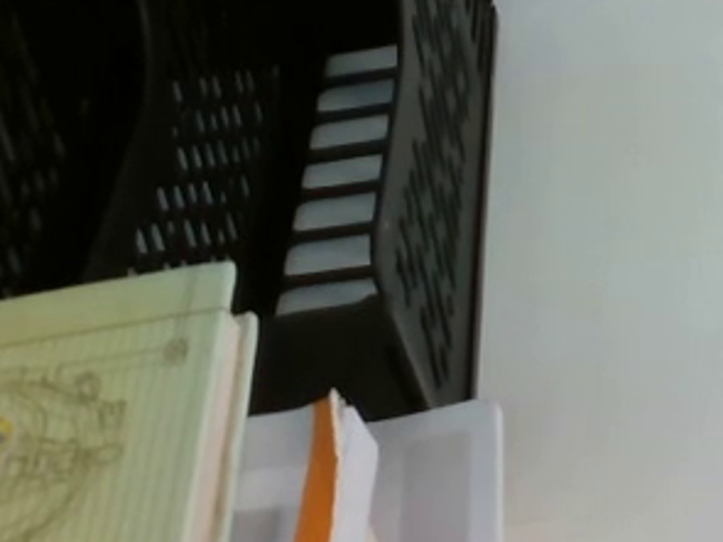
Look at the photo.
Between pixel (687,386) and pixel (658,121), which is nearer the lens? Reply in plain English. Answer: Pixel (687,386) is the nearer one.
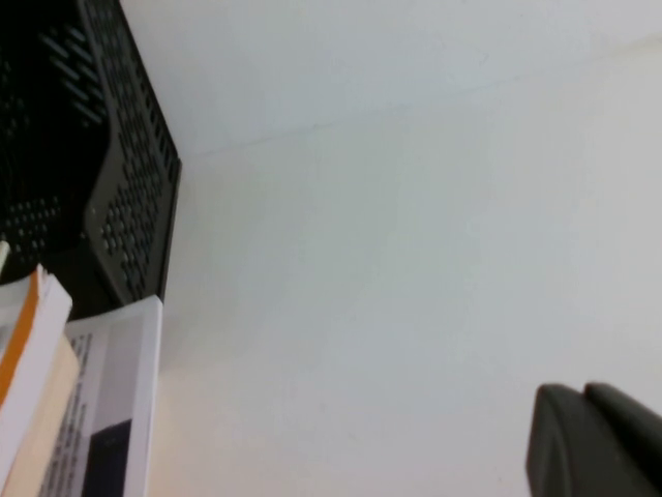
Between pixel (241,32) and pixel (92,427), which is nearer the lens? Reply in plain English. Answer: Pixel (92,427) is the nearer one.
